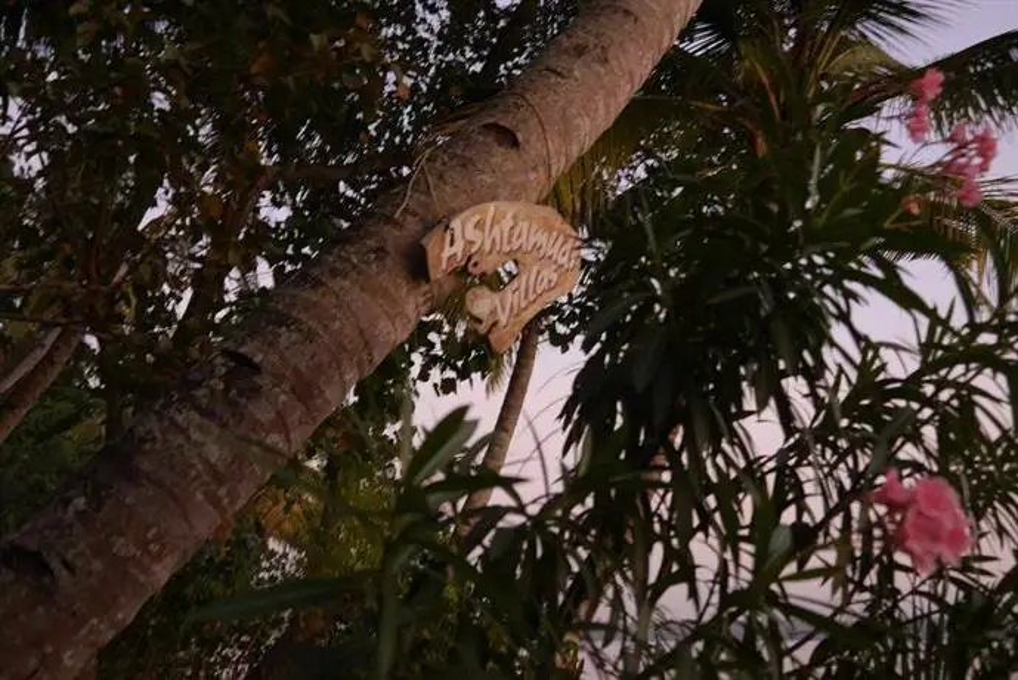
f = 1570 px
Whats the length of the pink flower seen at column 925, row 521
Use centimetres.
11 cm
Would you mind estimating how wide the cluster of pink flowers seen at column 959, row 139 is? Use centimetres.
13 cm
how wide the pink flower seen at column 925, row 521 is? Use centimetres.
8 cm
